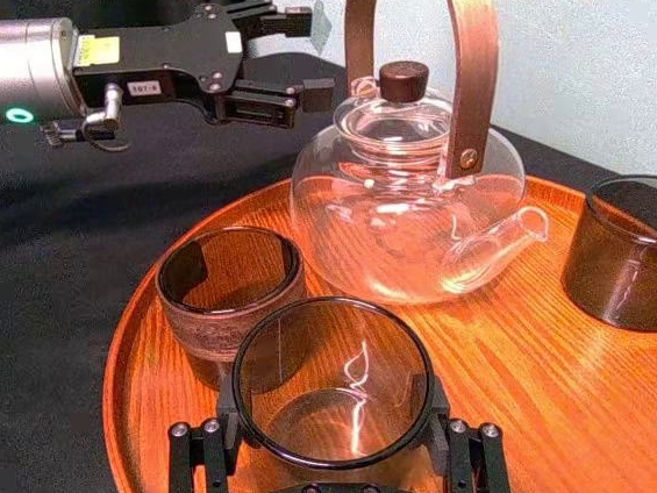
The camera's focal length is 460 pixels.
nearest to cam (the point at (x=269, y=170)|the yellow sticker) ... yellow sticker
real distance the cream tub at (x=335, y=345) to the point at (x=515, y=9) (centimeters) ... Not in frame.
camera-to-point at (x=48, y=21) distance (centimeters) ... 25.7
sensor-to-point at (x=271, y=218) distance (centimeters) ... 35.8
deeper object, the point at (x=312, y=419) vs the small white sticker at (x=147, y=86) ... small white sticker at (x=147, y=86)
